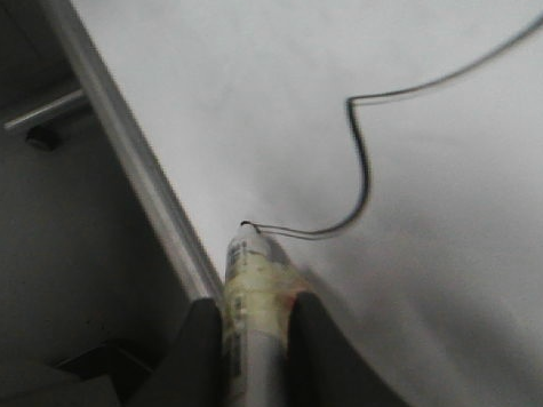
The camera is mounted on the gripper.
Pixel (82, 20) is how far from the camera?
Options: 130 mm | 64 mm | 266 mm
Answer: 266 mm
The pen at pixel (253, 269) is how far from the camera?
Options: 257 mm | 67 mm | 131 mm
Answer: 131 mm
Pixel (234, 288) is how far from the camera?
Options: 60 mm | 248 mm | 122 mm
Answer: 122 mm
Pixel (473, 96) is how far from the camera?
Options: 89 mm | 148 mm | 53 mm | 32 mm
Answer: 148 mm
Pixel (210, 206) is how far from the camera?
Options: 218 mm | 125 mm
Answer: 218 mm
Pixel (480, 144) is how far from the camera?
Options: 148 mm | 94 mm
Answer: 148 mm
